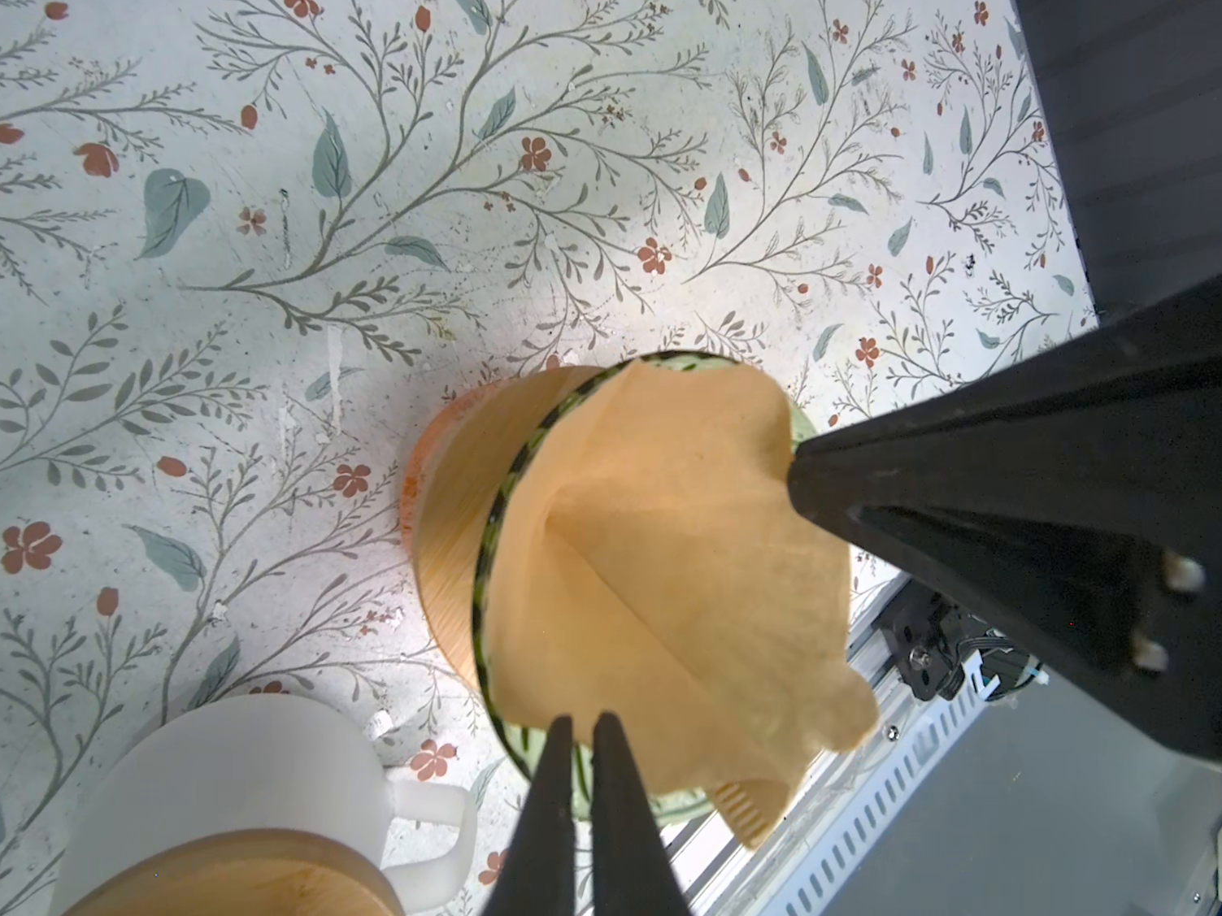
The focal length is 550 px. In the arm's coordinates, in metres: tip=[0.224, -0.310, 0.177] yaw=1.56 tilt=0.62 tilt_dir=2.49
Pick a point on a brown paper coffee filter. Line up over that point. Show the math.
Brown paper coffee filter: pixel (725, 666)
Going straight down, the gripper lands at: (536, 700)
Gap right in the picture ≈ 0.054 m
Gap up in the picture ≈ -0.004 m
Picture right, in the arm's axes = (cos(yaw), sin(yaw)) = (cos(1.56), sin(1.56)) = (0.011, 1.000)
Picture up, in the arm's axes = (-sin(yaw), cos(yaw)) = (-1.000, 0.011)
Move = gap right × picture right + gap up × picture up = 0.054 × (0.011, 1.000) + (-0.004) × (-1.000, 0.011) = (0.005, 0.054) m
New position = tip + move = (0.224, -0.310) + (0.005, 0.054) = (0.229, -0.256) m
Length of the move = √(0.005² + 0.054²) = 0.054 m
Lined up to begin with (within 0.02 m)? 0.054 ≥ 0.02, so no
